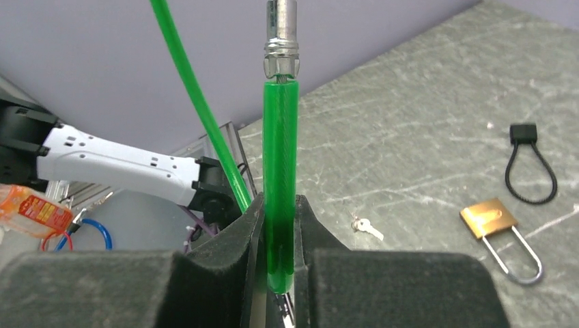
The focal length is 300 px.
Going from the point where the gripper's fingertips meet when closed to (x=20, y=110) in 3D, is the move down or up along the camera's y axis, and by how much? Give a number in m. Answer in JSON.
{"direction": "up", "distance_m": 0.083}

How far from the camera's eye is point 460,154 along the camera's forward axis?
502mm

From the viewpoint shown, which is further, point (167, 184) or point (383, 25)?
point (383, 25)

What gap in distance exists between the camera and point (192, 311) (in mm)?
44

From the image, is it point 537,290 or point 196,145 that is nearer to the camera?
point 537,290

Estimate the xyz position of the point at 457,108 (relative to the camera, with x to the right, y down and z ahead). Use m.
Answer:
(0.309, -0.102, 0.559)

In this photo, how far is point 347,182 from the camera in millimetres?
547

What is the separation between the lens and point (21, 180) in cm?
36.2

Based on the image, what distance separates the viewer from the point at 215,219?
49.3 centimetres

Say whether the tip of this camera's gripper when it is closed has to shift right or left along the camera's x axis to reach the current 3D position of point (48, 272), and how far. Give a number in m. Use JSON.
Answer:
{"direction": "left", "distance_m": 0.021}

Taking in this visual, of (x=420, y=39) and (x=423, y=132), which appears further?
(x=420, y=39)

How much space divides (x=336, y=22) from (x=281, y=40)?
2.158 feet

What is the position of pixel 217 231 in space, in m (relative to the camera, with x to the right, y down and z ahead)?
(-0.139, 0.123, 0.532)

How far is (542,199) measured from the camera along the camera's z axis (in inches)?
16.42

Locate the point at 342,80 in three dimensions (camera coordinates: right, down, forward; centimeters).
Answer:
(11.7, -20.0, 72.7)

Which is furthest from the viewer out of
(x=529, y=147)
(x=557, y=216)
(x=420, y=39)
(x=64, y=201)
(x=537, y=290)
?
(x=64, y=201)

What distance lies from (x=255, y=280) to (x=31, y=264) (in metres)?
0.060

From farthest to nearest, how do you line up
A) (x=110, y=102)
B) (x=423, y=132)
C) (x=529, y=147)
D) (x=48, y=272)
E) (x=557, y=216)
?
(x=110, y=102), (x=423, y=132), (x=529, y=147), (x=557, y=216), (x=48, y=272)

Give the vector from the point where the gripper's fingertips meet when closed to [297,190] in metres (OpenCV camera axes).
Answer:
(0.011, 0.036, 0.425)

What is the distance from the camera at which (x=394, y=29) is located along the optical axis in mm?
741

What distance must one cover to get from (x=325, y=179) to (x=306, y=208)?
0.452 metres

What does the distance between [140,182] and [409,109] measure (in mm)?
504

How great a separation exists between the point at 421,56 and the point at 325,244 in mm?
717

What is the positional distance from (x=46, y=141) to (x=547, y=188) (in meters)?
0.679

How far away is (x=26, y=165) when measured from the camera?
351 mm

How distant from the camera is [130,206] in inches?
28.01

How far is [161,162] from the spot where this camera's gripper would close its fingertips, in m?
0.345
